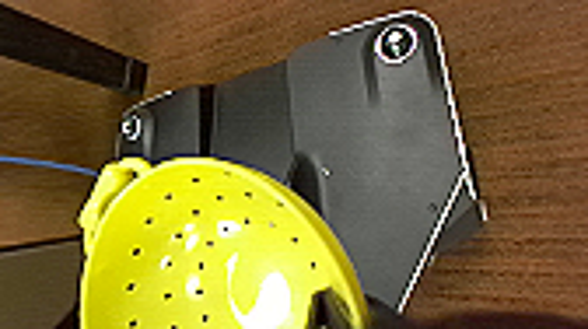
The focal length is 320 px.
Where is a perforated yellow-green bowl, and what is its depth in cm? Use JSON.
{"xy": [215, 253], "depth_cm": 15.5}
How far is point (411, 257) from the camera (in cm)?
39.0
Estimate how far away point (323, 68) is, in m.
0.488
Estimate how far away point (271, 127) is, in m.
0.564
